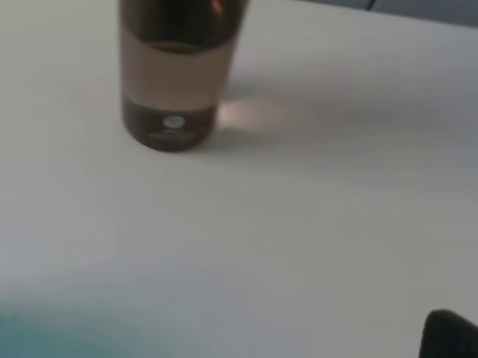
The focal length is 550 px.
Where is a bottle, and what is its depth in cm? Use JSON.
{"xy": [181, 19], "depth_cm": 25.6}
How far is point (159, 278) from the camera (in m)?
0.32
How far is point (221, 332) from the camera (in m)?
0.31
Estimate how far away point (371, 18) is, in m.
0.46
